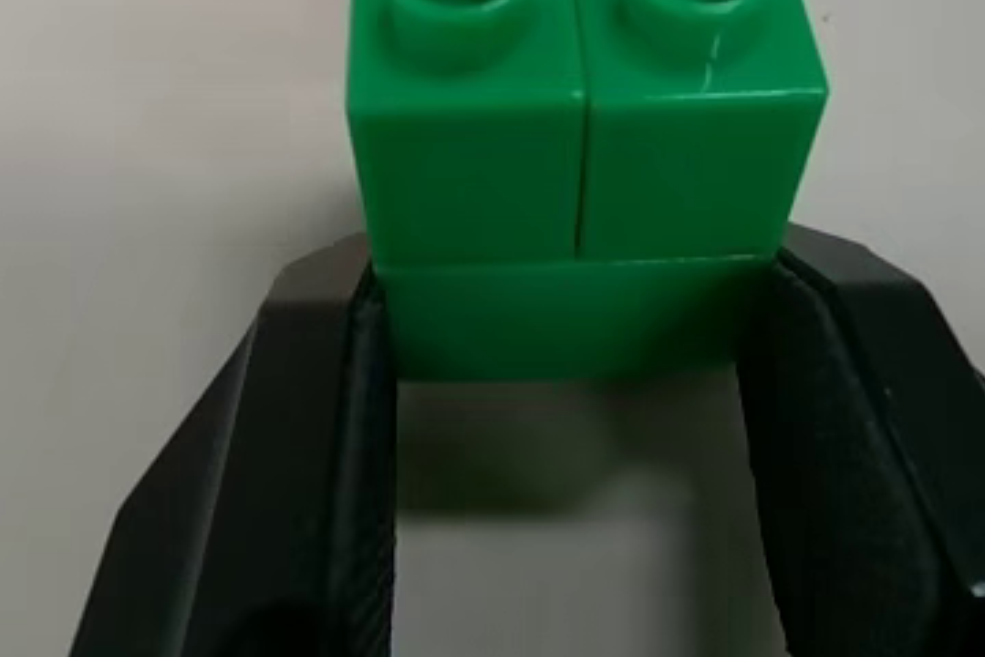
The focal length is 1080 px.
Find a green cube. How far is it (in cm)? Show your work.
Location: (570, 80)
Opposite edges: (345, 87), (824, 75)
Apparent size = √((824 − 345)² + (87 − 75)²) = 479 px
Physical size ≈ 3.3 cm
Depth = focal length × physical size ÷ apparent size = 1080 × 3.3 ÷ 479 = 7.4 cm
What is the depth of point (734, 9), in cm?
7.3
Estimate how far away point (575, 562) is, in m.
0.09
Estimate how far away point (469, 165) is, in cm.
7.8
